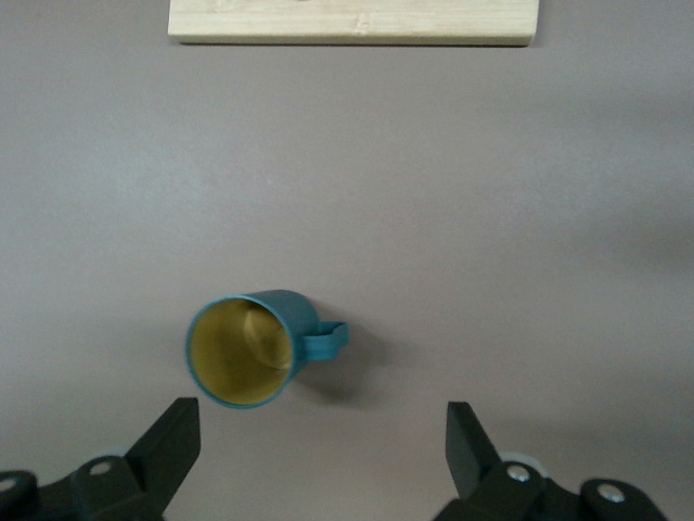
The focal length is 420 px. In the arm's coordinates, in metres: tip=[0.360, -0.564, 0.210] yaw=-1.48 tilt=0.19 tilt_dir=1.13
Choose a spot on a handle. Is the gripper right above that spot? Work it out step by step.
Handle: pixel (321, 346)
Spot straight below the gripper: (378, 335)
Offset right in the image ≈ -0.033 m
Offset up in the image ≈ 0.005 m, ignoring height (the point only appears below the landing spot because of the viewpoint)
Image right, in the arm's axes = (cos(yaw), sin(yaw)) = (cos(-1.48), sin(-1.48)) = (0.091, -0.996)
Image up, in the arm's axes = (-sin(yaw), cos(yaw)) = (0.996, 0.091)
Move = offset right · image right + offset up · image up = -0.033 · (0.091, -0.996) + 0.005 · (0.996, 0.091) = (0.002, 0.033) m
New position = tip + move = (0.360, -0.564) + (0.002, 0.033) = (0.362, -0.531) m
Length of the move = √(0.002² + 0.033²) = 0.033 m
Lined up (within 0.02 m)? 0.033 ≥ 0.02, so no
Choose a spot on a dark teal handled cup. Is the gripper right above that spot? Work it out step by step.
Dark teal handled cup: pixel (249, 341)
Spot straight below the gripper: (378, 335)
Offset right in the image ≈ -0.117 m
Offset up in the image ≈ -0.003 m
Image right, in the arm's axes = (cos(yaw), sin(yaw)) = (cos(-1.48), sin(-1.48)) = (0.091, -0.996)
Image up, in the arm's axes = (-sin(yaw), cos(yaw)) = (0.996, 0.091)
Move = offset right · image right + offset up · image up = -0.117 · (0.091, -0.996) + (-0.003) · (0.996, 0.091) = (-0.014, 0.116) m
New position = tip + move = (0.360, -0.564) + (-0.014, 0.116) = (0.346, -0.448) m
Length of the move = √((-0.014)² + 0.116²) = 0.117 m
Lined up (within 0.02 m)? 0.117 ≥ 0.02, so no
